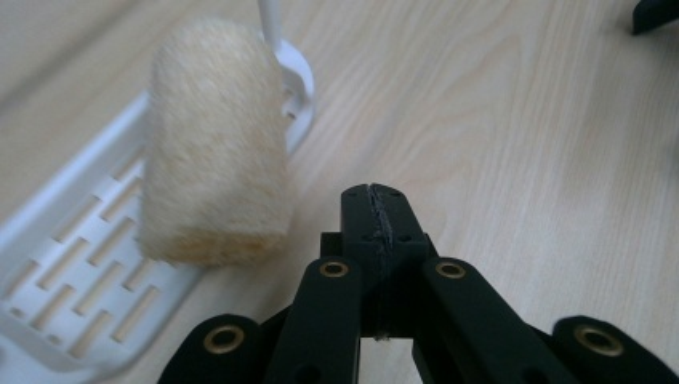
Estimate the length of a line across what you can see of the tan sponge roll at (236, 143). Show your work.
Physical span: about 4.3 cm
Edge pixels: (150, 136), (284, 148)
Span in pixels = sqrt((284 - 150)^2 + (148 - 136)^2) = 135 px
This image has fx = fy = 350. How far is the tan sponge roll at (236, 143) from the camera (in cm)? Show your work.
Distance = focal length * physical span / span in pixels = 350 * 4.3 / 135 = 11.1 cm
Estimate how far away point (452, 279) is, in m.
0.07
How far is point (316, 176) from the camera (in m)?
0.16
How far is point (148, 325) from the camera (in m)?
0.13
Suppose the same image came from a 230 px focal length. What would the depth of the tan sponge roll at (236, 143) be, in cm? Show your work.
Distance = focal length * physical span / span in pixels = 230 * 4.3 / 135 = 7.3 cm
